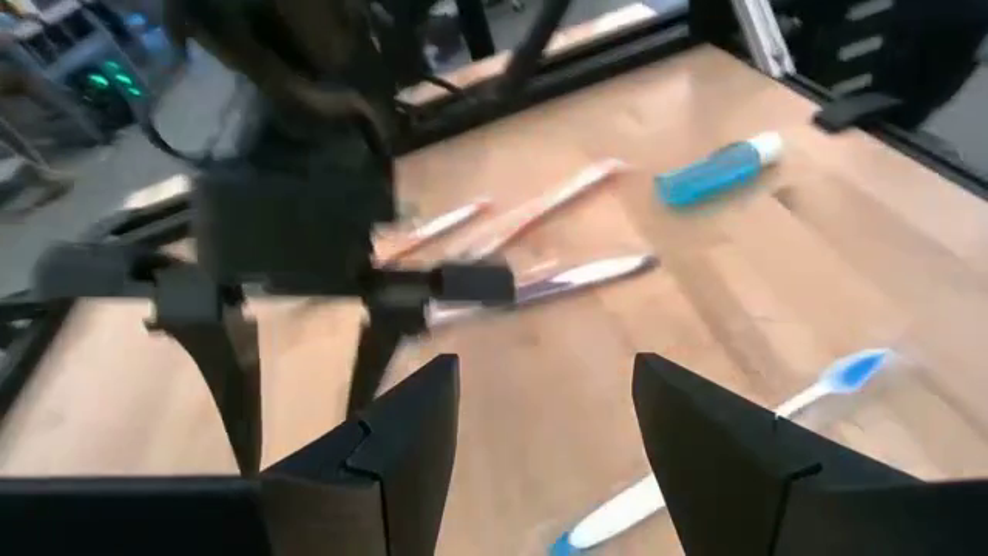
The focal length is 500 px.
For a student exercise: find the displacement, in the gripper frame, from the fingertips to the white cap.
Right 18.3 cm, up 2.9 cm, forward 27.8 cm.
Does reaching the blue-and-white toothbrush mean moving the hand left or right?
Right.
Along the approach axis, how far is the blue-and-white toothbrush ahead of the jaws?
8.1 cm.
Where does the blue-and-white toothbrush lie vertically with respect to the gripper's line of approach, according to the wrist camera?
Down 11.4 cm.
